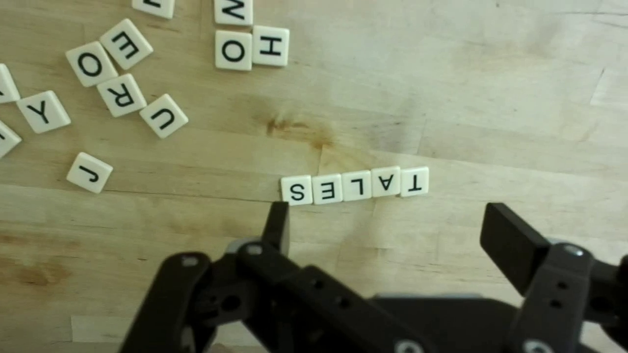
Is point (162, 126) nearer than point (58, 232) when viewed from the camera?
Yes

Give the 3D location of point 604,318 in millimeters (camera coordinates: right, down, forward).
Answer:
(91, 45, 114)

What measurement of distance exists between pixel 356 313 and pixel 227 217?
163mm

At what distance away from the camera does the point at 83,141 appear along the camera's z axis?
7.91 inches

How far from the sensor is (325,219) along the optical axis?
23.8 cm

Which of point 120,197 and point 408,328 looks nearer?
point 408,328

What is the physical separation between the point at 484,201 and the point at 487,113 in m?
0.062

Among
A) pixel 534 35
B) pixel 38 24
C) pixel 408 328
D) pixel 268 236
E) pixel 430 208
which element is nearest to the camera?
pixel 408 328

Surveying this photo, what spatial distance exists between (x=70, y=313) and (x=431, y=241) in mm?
252

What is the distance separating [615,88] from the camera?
22.7 cm

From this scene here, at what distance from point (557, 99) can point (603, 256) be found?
14.2cm

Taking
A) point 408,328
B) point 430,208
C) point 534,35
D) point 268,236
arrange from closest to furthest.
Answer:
point 408,328 < point 268,236 < point 534,35 < point 430,208

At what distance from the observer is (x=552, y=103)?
0.225m

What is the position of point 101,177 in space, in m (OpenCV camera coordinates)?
(-0.123, 0.000, 0.206)

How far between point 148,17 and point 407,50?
13.8cm

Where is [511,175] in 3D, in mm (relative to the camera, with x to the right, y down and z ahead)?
(131, -1, 242)

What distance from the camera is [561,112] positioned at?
0.750ft

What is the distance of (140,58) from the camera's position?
0.185m

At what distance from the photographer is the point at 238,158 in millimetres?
215

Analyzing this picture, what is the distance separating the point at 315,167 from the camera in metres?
0.223

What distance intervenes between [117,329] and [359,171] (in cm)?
20.1

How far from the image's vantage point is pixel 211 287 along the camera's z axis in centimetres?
10.8

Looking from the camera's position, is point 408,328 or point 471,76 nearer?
point 408,328
